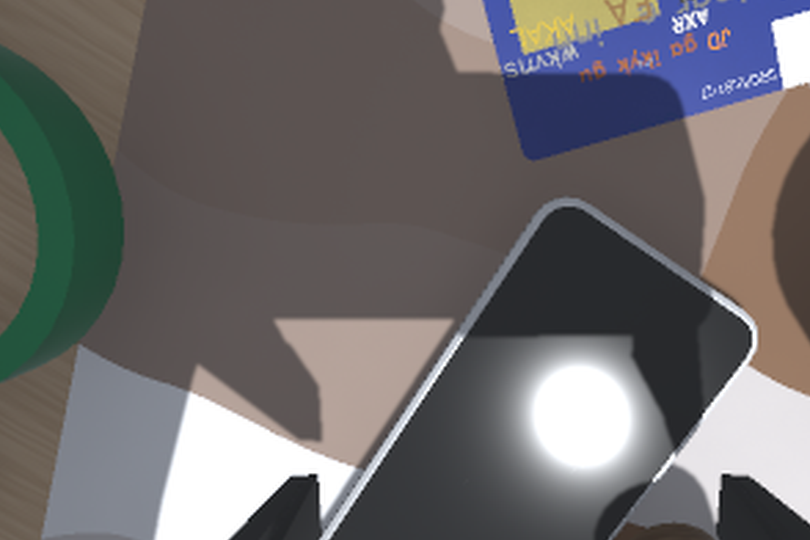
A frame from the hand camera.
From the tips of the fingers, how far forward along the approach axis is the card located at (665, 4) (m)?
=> 0.035 metres from the fingertips.
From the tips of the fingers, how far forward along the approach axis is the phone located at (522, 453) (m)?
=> 0.025 metres from the fingertips.
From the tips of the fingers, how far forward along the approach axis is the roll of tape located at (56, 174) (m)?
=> 0.010 metres from the fingertips.
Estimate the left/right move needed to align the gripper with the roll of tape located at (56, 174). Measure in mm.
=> About 107 millimetres to the left.
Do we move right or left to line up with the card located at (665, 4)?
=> Easy: right.
